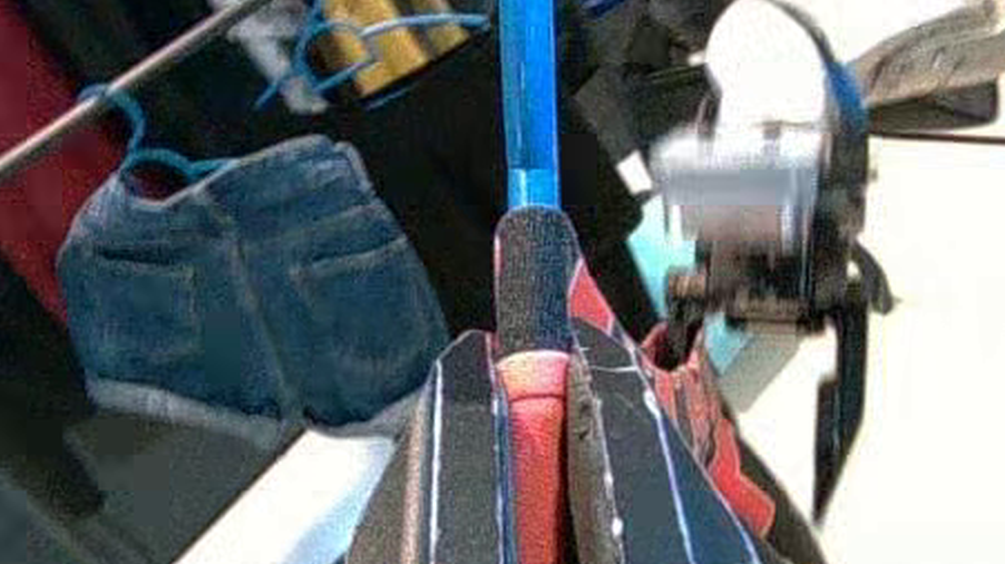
Input: Estimate the denim shorts's real width, not how big it looks in the image. Report lengths in millimeters.
Output: roughly 346 millimeters
